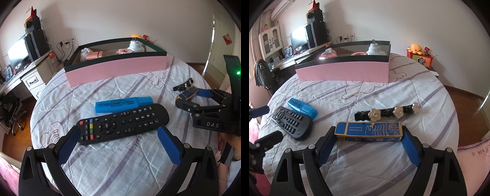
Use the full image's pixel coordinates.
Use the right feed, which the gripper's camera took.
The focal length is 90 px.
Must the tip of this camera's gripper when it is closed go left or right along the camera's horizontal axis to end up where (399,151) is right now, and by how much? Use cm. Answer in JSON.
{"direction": "right", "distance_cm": 3.4}

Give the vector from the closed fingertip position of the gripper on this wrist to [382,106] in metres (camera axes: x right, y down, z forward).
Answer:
(0.021, -0.031, 0.012)

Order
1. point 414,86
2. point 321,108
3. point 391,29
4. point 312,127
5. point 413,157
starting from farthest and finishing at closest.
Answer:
point 391,29
point 414,86
point 321,108
point 312,127
point 413,157

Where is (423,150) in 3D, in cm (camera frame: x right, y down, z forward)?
(4.8, 4.1, 6.2)

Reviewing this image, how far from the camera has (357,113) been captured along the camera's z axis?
12.4 cm

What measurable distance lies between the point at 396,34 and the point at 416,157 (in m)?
1.335

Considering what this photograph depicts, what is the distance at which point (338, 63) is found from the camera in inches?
7.12

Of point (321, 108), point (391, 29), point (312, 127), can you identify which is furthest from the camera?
point (391, 29)

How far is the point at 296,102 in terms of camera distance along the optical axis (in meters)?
0.149

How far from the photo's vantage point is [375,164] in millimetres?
82

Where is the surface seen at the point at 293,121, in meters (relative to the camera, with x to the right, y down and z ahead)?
(-0.120, 0.029, 0.113)

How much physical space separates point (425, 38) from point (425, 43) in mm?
76

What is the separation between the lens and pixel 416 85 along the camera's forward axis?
0.174m

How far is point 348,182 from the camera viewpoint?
0.223 ft

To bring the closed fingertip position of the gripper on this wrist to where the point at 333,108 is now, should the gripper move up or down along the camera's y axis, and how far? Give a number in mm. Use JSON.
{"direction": "up", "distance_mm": 28}

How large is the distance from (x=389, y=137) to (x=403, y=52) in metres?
1.336

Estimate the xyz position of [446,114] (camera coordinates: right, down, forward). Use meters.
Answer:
(0.135, 0.019, 0.115)

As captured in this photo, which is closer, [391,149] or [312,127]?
[391,149]

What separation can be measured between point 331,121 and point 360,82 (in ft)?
0.352

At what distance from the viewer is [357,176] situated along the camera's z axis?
2.86 inches

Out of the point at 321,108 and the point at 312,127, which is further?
the point at 321,108

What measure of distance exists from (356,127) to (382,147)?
0.038m

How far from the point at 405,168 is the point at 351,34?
1439mm

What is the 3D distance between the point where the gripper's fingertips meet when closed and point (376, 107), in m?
0.035

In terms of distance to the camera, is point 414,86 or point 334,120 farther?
point 414,86

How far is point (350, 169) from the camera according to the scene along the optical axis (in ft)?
0.260

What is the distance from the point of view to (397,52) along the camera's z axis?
1113 millimetres
